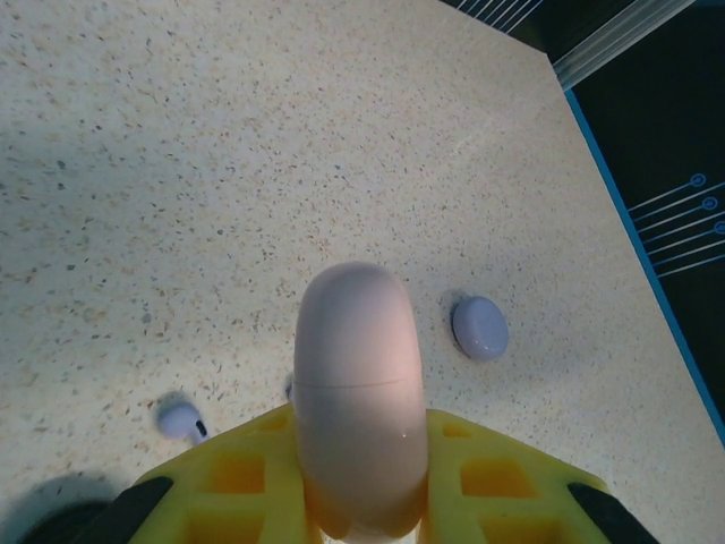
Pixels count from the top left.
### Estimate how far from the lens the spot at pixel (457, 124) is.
about 17.6 inches

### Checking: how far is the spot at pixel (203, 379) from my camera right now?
about 8.3 inches

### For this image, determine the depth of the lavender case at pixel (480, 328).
about 12.6 inches

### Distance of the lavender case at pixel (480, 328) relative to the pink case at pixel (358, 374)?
about 10.8 inches

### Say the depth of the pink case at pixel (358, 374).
about 2.5 inches

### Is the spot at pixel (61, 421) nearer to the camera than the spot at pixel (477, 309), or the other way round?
the spot at pixel (61, 421)

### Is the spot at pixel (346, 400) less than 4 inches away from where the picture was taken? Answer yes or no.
yes

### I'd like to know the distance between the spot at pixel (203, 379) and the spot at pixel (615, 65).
about 30.2 inches

